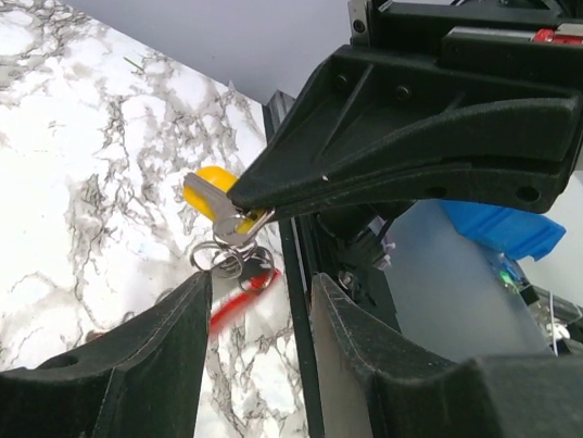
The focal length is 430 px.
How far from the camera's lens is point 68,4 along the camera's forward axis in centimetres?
58.6

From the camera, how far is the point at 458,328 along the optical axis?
0.590m

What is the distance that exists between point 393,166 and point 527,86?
50 mm

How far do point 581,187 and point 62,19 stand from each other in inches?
98.08

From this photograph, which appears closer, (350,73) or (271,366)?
(350,73)

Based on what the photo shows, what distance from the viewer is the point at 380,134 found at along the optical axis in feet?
0.557

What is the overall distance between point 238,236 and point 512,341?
64.0 centimetres

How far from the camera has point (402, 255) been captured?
2.066ft

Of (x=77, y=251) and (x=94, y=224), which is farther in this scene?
(x=94, y=224)

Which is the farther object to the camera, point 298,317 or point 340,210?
point 340,210

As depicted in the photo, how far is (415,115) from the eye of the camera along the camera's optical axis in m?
0.171

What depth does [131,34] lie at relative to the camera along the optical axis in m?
0.627

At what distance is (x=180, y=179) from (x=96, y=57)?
20.4 centimetres

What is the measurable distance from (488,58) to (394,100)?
3.9 centimetres

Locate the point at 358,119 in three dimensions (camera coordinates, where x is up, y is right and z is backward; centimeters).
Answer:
(4.1, 2.8, -17.8)

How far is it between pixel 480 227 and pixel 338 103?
700 millimetres

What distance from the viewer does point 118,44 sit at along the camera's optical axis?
562 mm

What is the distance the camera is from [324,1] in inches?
25.23

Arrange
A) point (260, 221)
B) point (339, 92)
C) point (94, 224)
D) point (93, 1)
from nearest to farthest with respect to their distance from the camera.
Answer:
point (260, 221)
point (339, 92)
point (94, 224)
point (93, 1)

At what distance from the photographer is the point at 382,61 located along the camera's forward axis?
173 mm

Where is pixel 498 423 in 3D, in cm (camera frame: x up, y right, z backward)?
(-1.5, 1.5, -3.0)

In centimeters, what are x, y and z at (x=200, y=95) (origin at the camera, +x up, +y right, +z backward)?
(17.5, -12.9, -59.9)

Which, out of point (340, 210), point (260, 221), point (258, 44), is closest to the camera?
point (260, 221)
